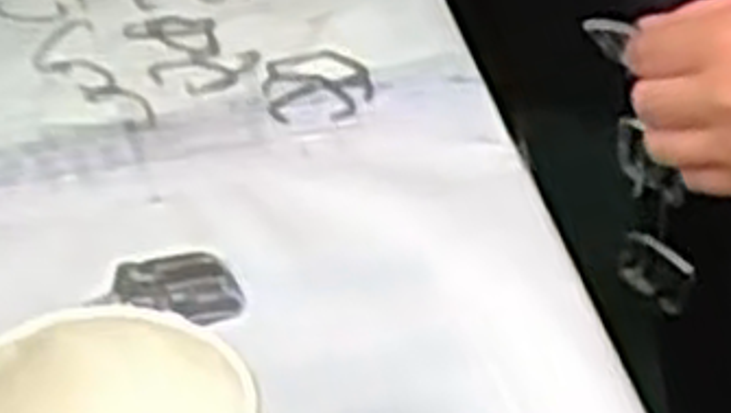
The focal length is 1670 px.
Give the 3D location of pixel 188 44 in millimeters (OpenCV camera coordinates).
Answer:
(-75, -69, 725)

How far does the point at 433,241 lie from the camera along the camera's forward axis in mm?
605

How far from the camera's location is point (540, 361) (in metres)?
0.56

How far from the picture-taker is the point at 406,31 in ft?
2.33

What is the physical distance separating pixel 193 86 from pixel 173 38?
4.0 centimetres

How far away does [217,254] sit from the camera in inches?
24.13

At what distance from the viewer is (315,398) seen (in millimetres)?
552

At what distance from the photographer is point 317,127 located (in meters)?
0.67

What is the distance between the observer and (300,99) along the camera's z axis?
682 mm

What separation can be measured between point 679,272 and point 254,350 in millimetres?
200

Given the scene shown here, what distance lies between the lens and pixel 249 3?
752 millimetres

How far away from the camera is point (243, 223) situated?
628 millimetres

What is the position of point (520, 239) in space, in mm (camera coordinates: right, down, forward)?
(56, 12, 601)

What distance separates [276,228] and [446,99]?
0.10 m

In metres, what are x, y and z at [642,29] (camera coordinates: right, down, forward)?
(0.096, -0.061, 0.577)

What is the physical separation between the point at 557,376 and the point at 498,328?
0.03 meters
